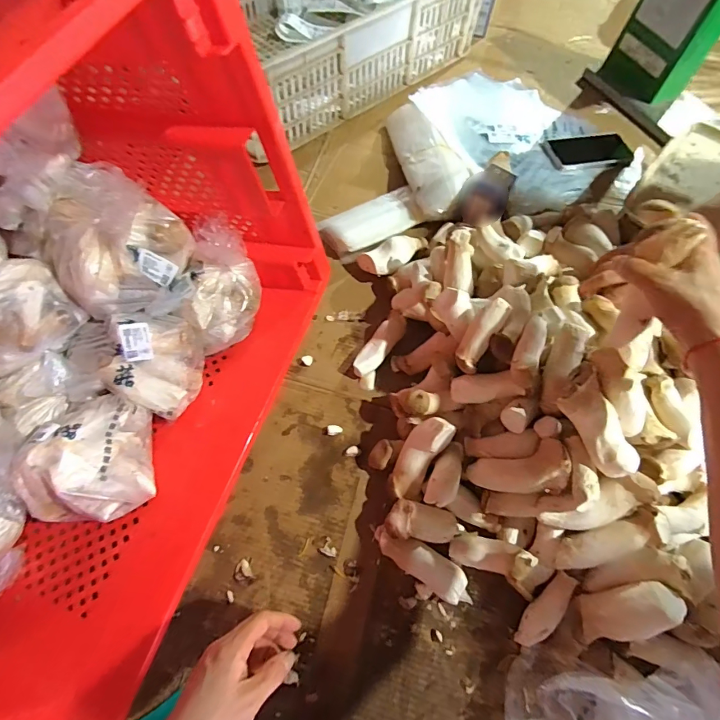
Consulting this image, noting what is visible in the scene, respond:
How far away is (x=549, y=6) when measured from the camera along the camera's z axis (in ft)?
3.390

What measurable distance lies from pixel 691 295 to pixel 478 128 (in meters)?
0.597

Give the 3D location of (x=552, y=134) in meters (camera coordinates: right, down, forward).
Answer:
(0.369, -0.432, 0.821)

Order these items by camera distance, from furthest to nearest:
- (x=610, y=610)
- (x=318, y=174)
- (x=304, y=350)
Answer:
(x=318, y=174)
(x=304, y=350)
(x=610, y=610)

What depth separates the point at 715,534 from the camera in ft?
0.989

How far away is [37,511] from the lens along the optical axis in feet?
1.512

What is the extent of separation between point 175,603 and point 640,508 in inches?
19.92

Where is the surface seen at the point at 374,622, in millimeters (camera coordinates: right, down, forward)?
(17, 298, 486)

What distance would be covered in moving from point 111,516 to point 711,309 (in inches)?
24.75

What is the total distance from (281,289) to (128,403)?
257 mm

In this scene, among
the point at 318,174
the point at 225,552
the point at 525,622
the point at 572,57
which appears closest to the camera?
the point at 525,622

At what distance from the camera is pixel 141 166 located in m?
0.506

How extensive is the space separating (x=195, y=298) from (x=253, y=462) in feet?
0.730

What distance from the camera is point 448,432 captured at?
0.490m

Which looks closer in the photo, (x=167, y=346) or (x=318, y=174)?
(x=167, y=346)

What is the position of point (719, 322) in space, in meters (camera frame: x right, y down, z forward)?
(0.288, -0.030, 0.344)

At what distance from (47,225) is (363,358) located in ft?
1.288

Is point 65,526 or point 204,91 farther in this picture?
point 65,526

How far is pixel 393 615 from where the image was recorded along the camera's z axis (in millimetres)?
488

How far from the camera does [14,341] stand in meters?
0.451

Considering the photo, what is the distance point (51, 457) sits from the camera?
43.6 cm

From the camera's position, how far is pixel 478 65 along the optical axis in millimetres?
923

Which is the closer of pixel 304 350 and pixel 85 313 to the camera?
pixel 85 313
